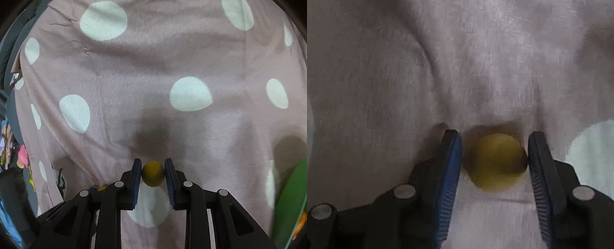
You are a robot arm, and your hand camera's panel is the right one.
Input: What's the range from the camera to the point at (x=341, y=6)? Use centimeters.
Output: 9.3 cm
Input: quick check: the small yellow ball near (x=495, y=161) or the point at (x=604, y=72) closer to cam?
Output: the small yellow ball near (x=495, y=161)
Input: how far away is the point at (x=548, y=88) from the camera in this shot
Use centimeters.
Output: 14.4 cm
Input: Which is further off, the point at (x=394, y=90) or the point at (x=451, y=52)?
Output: the point at (x=451, y=52)
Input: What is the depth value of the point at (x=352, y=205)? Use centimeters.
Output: 9.0 cm
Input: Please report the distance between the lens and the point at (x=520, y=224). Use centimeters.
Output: 13.3 cm
